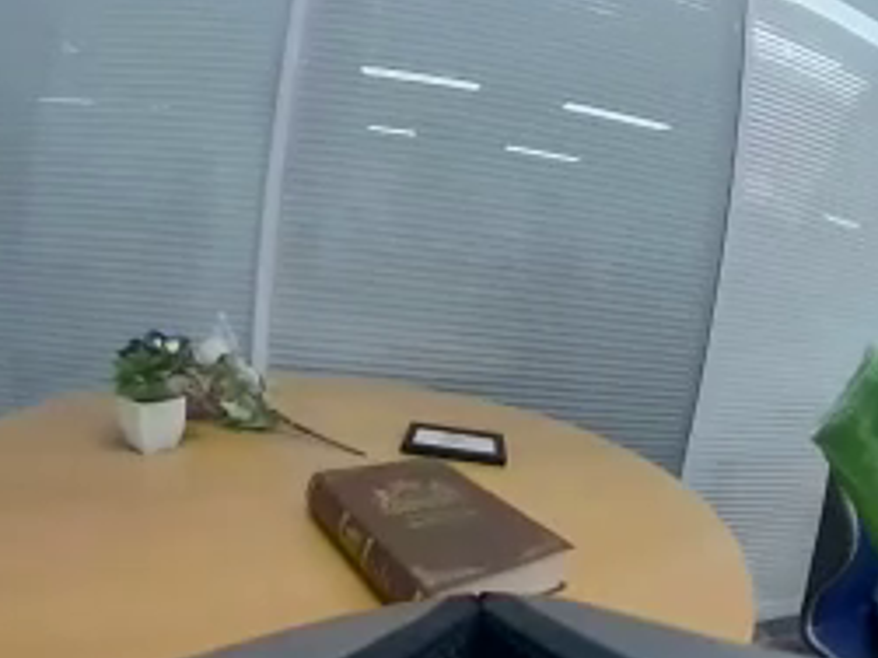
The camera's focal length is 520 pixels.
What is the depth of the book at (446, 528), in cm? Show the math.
Actual size ≈ 18.6 cm
Edges: (332, 535), (538, 523)
Apparent size = √((538 − 332)² + (535 − 523)²) = 206 px
Distance = focal length × actual size / apparent size = 520 × 18.6 / 206 = 47.0 cm
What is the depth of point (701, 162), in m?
1.230
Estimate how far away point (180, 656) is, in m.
0.291
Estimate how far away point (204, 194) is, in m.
1.011
